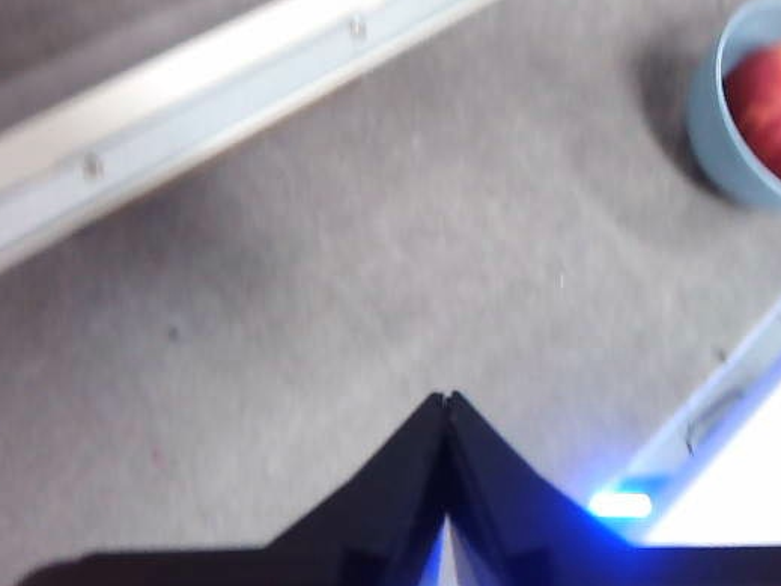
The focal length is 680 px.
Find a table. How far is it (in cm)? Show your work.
Location: (330, 306)
Edges: (313, 109), (589, 483)
Span in the image = sqrt((589 - 313)^2 + (483 - 109)^2) = 465 px
Actual span ≈ 22.2 cm
Depth = focal length * actual span / span in the image = 680 * 22.2 / 465 = 32.5 cm
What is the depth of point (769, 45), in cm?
37.3
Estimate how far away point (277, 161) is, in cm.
31.4
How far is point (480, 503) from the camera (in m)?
0.089
